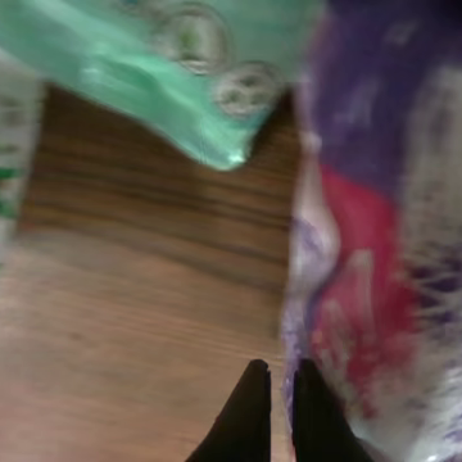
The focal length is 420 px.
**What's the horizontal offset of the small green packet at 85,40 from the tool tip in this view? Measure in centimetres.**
Left: 3.6cm

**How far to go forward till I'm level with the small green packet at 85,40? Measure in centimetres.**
1.3cm

